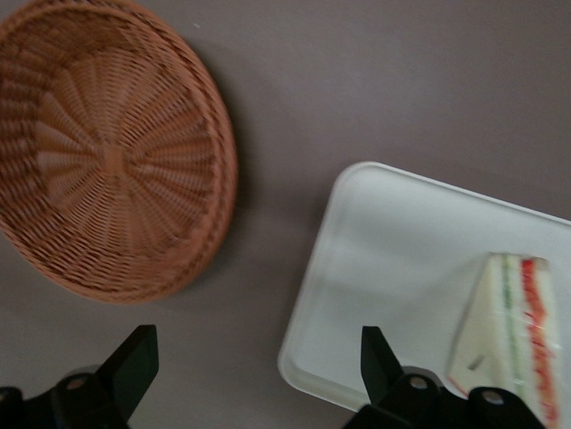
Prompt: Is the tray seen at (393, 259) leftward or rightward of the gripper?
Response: Right

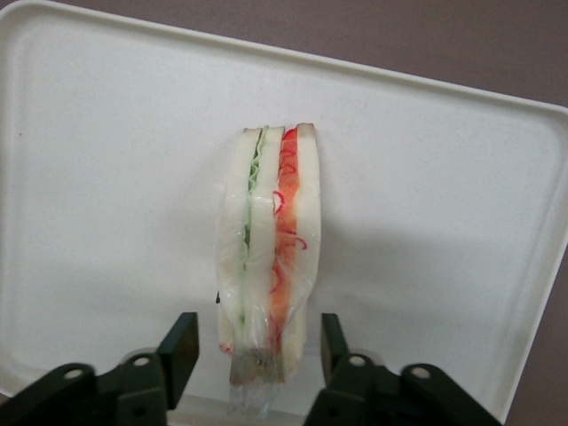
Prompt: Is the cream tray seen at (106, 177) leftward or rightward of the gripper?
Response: Left

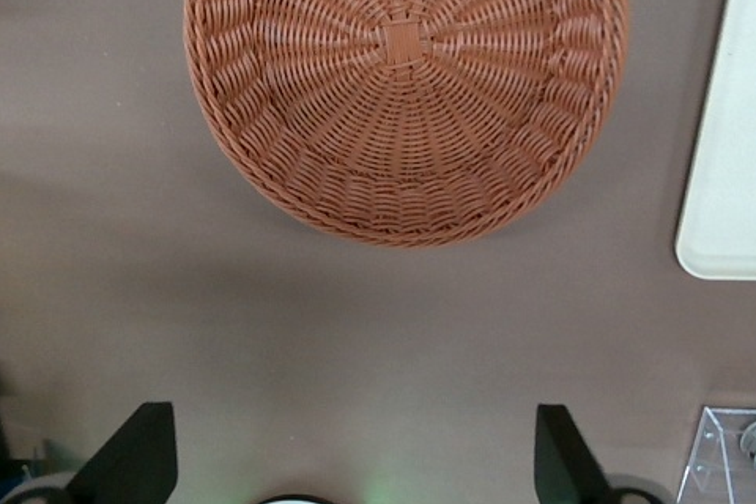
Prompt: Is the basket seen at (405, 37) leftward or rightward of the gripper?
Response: Right

